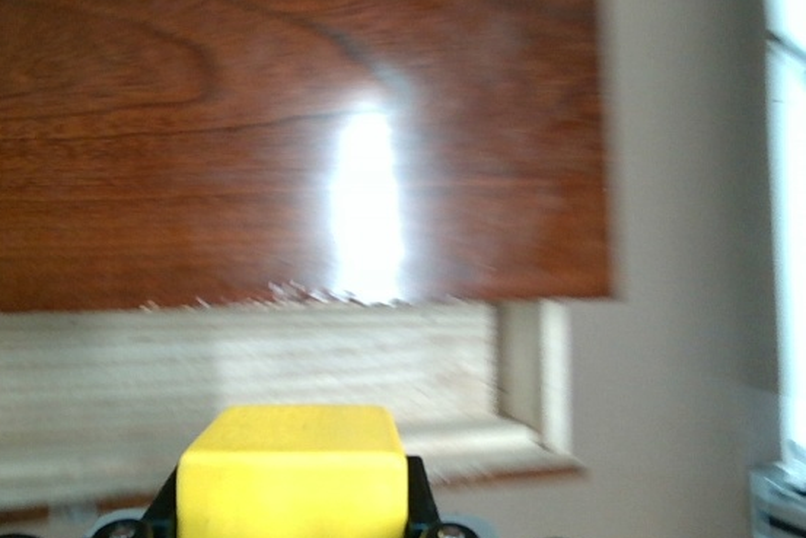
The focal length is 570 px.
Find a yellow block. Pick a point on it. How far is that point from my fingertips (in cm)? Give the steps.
Where the fingertips would meet: at (306, 486), depth ≈ 16.4 cm
Yellow block: at (292, 490), depth ≈ 13.3 cm
Forward = object depth − fingertip depth = 13.3 − 16.4 = -3.1 cm
Right of the fingertips ≈ -0.1 cm
Down from the fingertips ≈ -1.0 cm
Total distance = √(forward² + right² + down²) = √((-3.1)² + (-0.1)² + (-1.0)²) = 3.3 cm
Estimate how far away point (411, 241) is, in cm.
26.1
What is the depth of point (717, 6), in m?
0.461
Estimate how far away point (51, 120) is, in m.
0.234
